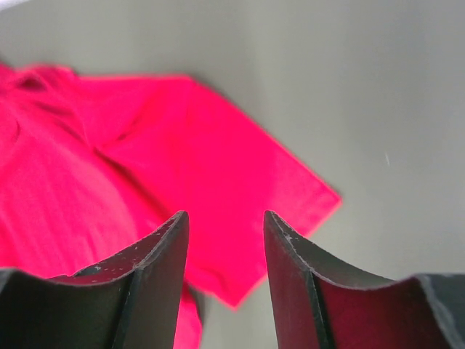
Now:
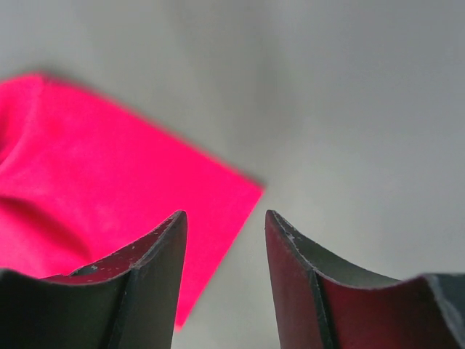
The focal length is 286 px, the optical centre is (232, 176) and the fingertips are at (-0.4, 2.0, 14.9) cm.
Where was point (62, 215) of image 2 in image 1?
[167, 198]
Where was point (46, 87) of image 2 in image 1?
[193, 88]
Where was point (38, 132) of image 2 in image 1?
[175, 124]
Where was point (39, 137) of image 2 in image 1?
[174, 128]
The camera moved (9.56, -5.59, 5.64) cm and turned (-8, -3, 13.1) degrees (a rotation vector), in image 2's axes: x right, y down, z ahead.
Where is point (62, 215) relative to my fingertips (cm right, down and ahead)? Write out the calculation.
Same point in image 1: (167, 198)
Lens distortion: small
With the camera's turn undone = (167, 198) rotated by (8, 3, -13.1) degrees = (185, 171)
Shift in x = 185 - 62 = 123 px
Pixels from centre = 185 - 232 = -47 px
Depth = (focal length * move right - pixels from centre * move ahead) / shift = (286 * 9.56 - (-47) * 5.64) / 123 = (2734.16 - (-265.08)) / 123 = 2999.24 / 123 = 24.4 cm
Right of the camera: about -14.7 cm
Down from the camera: about 3.3 cm
From the fingertips = (right, down, depth) - fingertips = (-14.7, 3.3, 24.4) - (-0.4, 2.0, 14.9) = (-14.3, 1.3, 9.5) cm
Between the fingers? no
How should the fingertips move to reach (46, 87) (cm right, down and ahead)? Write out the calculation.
Same point in image 1: (193, 88)
Lens distortion: small
With the camera's turn undone = (193, 88) rotated by (8, 3, -13.1) degrees = (182, 53)
Shift in x = 182 - 46 = 136 px
Pixels from centre = 182 - 232 = -50 px
Depth = (focal length * move right - pixels from centre * move ahead) / shift = (286 * 9.56 - (-50) * 5.64) / 136 = (2734.16 - (-282)) / 136 = 3016.16 / 136 = 22.2 cm
Right of the camera: about -14.7 cm
Down from the camera: about -7.0 cm
From the fingertips = (right, down, depth) - fingertips = (-14.7, -7.0, 22.2) - (-0.4, 2.0, 14.9) = (-14.3, -9.0, 7.3) cm
Between the fingers? no
